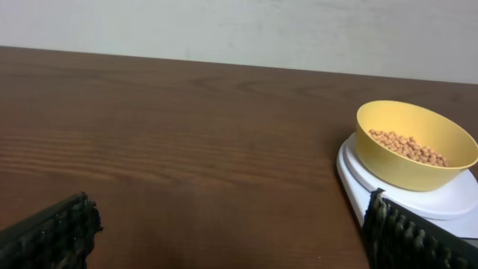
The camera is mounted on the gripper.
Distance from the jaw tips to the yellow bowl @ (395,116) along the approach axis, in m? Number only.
0.244
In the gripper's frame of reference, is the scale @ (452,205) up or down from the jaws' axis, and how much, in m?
down by 0.129
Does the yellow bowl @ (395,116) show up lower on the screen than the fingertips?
no
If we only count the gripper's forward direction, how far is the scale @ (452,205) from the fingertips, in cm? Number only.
13.6
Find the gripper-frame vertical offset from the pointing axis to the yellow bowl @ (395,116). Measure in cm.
down by 8.5
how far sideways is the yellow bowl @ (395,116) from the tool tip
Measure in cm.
right by 20.4
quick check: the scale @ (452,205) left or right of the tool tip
right
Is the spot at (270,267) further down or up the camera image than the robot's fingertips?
down
